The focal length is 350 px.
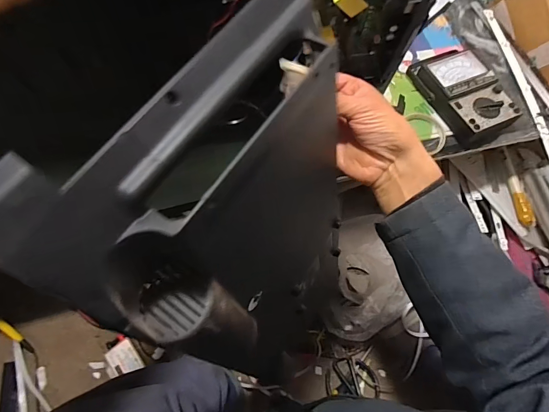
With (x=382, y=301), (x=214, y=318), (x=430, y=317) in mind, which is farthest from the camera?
(x=382, y=301)

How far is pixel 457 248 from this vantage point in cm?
32.6

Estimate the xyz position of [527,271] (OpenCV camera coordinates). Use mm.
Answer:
(551, 143, 791)

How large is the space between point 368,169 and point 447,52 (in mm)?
548

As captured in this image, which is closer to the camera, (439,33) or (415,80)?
(415,80)

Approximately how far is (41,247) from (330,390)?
27.53 inches

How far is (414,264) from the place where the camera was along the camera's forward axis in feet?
1.128

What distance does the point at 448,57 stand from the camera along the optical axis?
677mm

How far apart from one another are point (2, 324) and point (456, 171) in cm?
105.6

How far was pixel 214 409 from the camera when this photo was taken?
1.895ft

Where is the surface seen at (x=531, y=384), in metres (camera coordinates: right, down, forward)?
(0.206, 0.143, 0.294)

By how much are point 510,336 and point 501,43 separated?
2.220ft

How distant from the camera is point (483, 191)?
79.3cm

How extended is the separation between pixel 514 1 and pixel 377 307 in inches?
27.03

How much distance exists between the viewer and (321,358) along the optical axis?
2.463 ft

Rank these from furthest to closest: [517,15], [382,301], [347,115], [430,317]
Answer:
[517,15] > [382,301] > [430,317] > [347,115]

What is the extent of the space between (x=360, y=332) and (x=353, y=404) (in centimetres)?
21.4

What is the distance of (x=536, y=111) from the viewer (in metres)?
0.672

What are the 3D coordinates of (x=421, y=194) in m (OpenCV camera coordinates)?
(0.138, -0.011, 0.337)

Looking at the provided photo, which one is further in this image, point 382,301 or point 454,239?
point 382,301

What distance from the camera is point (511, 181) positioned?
78.2 cm

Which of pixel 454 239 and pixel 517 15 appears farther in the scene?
pixel 517 15

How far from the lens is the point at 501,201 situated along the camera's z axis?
784mm
